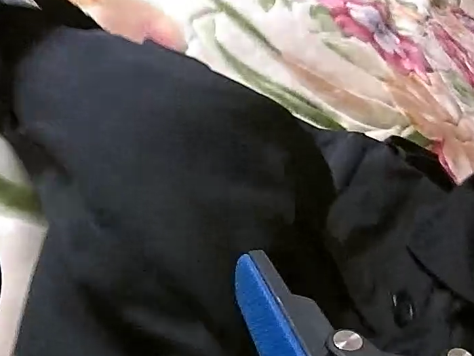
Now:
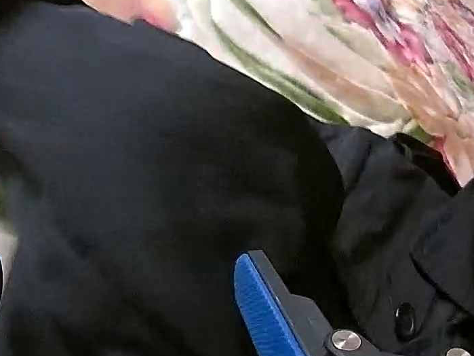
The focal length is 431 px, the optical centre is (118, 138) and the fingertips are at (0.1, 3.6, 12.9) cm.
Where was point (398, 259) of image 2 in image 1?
[394, 253]
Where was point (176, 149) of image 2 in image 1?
[183, 143]
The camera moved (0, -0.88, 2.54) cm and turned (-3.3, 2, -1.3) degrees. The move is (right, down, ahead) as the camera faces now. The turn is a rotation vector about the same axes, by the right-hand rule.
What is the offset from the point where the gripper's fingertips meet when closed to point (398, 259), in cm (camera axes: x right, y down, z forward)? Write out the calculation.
Match in image 1: (394, 253)
Lens distortion: noticeable, but triangulation still works here
Corrected for the turn = (394, 253) rotated by (3.3, -2, 1.3) degrees = (367, 230)
Disparity in x = 367 - 398 = -31 px
Pixels from centre = 367 - 118 = 249 px
Depth = (focal length * move right - pixels from centre * move ahead) / disparity = (431 * 0 - 249 * 2.54) / (-31) = (0 - 632.46) / (-31) = -632.46 / (-31) = 20.4 cm
Right of the camera: about 16.3 cm
Down from the camera: about 7.0 cm
From the fingertips = (right, down, depth) - fingertips = (16.3, 7.0, 20.4) - (0.1, 3.6, 12.9) = (16.2, 3.4, 7.5) cm
Between the fingers? no
